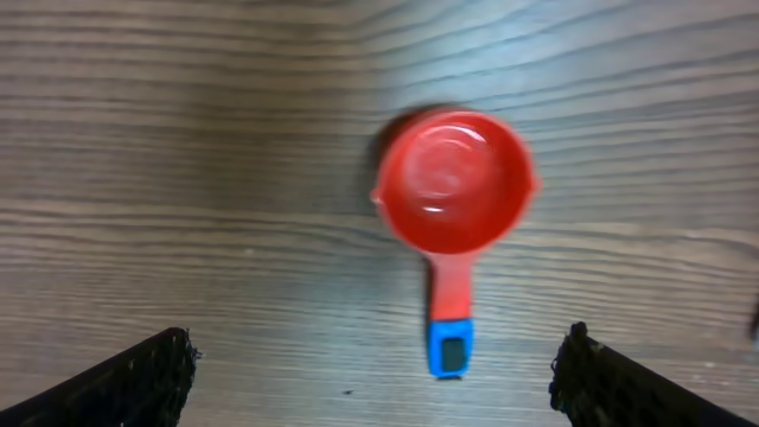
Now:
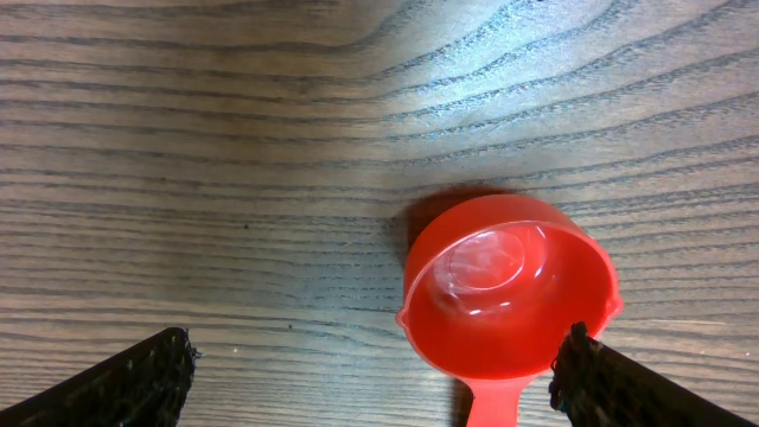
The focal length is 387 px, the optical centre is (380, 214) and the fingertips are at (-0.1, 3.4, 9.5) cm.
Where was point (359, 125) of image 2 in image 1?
[349, 60]
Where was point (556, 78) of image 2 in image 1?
[491, 25]
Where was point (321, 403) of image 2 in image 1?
[319, 300]
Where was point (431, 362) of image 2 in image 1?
[402, 236]
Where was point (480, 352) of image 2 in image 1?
[442, 236]
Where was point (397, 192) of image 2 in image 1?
[376, 114]
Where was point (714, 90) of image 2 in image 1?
[611, 31]
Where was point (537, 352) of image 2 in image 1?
[485, 231]
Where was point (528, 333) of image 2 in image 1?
[476, 219]
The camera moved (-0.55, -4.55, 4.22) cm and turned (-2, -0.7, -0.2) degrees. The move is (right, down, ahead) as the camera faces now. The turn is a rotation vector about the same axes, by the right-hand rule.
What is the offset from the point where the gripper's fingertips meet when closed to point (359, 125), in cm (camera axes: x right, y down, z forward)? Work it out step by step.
In image 1: (349, 60)
Lens distortion: small
With the camera's turn undone = (349, 60) rotated by (2, 0.7, 0.2) degrees = (354, 44)
Disparity in y = 44 − 125 = -81 px
Pixels from centre = 44 − 214 = -170 px
Depth = (focal length × move down − pixels from centre × move ahead) / disparity = (387 × (-4.55) − (-170) × 4.22) / (-81) = (-1760.85 − (-717.4)) / (-81) = -1043.45 / (-81) = 12.9 cm
Right of the camera = (x − centre x) × depth / focal length = (359 − 380) × 12.9 / 387 = -0.7 cm
Down from the camera = (y − centre y) × depth / focal length = (125 − 214) × 12.9 / 387 = -3.0 cm
From the fingertips = (right, down, depth) − fingertips = (-0.7, -3.0, 12.9) − (-0.1, 3.4, 9.5) = (-0.6, -6.4, 3.4) cm
Between the fingers? no
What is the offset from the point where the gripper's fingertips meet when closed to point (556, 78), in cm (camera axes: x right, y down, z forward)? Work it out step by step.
In image 1: (491, 25)
Lens distortion: small
With the camera's turn undone = (491, 25) rotated by (2, 0.7, 0.2) degrees = (499, 8)
Disparity in y = 8 − 78 = -70 px
Pixels from centre = 8 − 214 = -206 px
Depth = (focal length × move down − pixels from centre × move ahead) / disparity = (387 × (-4.55) − (-206) × 4.22) / (-70) = (-1760.85 − (-869.32)) / (-70) = -891.53 / (-70) = 12.7 cm
Right of the camera = (x − centre x) × depth / focal length = (556 − 380) × 12.7 / 387 = 5.8 cm
Down from the camera = (y − centre y) × depth / focal length = (78 − 214) × 12.7 / 387 = -4.5 cm
From the fingertips = (right, down, depth) − fingertips = (5.8, -4.5, 12.7) − (-0.1, 3.4, 9.5) = (5.9, -7.9, 3.2) cm
Between the fingers? no
